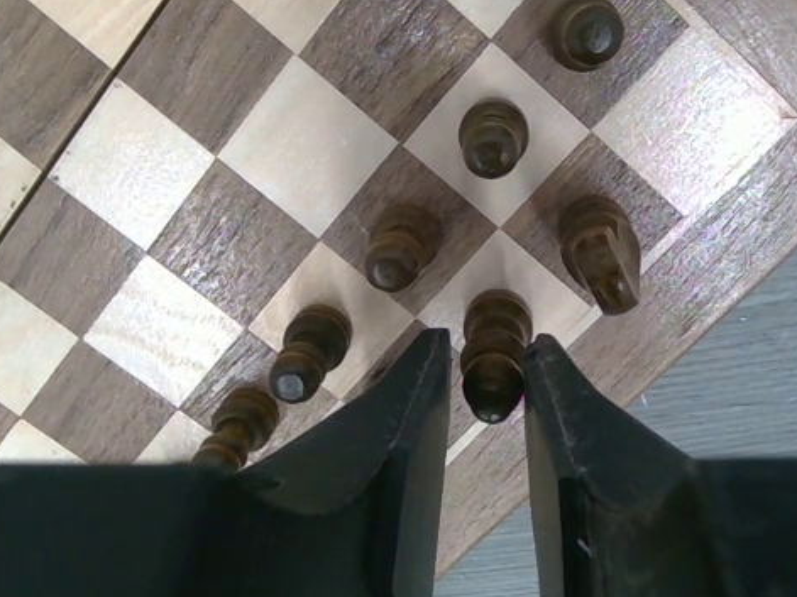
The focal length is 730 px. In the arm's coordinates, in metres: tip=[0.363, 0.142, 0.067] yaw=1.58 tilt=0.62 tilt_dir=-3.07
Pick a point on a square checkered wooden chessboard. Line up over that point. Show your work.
Square checkered wooden chessboard: pixel (359, 9)
Spot straight below the gripper: (482, 347)
Gap right in the image ≈ -0.027 m
Gap up in the image ≈ 0.067 m
Image right, in the arm's axes = (cos(yaw), sin(yaw)) = (cos(1.58), sin(1.58)) = (-0.009, 1.000)
Image up, in the arm's axes = (-sin(yaw), cos(yaw)) = (-1.000, -0.009)
Move = gap right * image right + gap up * image up = -0.027 * (-0.009, 1.000) + 0.067 * (-1.000, -0.009) = (-0.067, -0.028) m
Target = tip + move = (0.363, 0.142) + (-0.067, -0.028) = (0.296, 0.114) m
Distance to move = sqrt((-0.067)^2 + (-0.028)^2) = 0.073 m
Lined up before the move (within 0.02 m)? 0.073 >= 0.02, so no
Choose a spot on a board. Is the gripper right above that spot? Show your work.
Board: pixel (134, 82)
Spot straight below the gripper: (482, 347)
Gap right in the image ≈ -0.080 m
Gap up in the image ≈ 0.053 m
Image right, in the arm's axes = (cos(yaw), sin(yaw)) = (cos(1.58), sin(1.58)) = (-0.009, 1.000)
Image up, in the arm's axes = (-sin(yaw), cos(yaw)) = (-1.000, -0.009)
Move = gap right * image right + gap up * image up = -0.080 * (-0.009, 1.000) + 0.053 * (-1.000, -0.009) = (-0.052, -0.080) m
Target = tip + move = (0.363, 0.142) + (-0.052, -0.080) = (0.311, 0.062) m
Distance to move = sqrt((-0.052)^2 + (-0.080)^2) = 0.095 m
Lined up (within 0.02 m)? 0.095 >= 0.02, so no
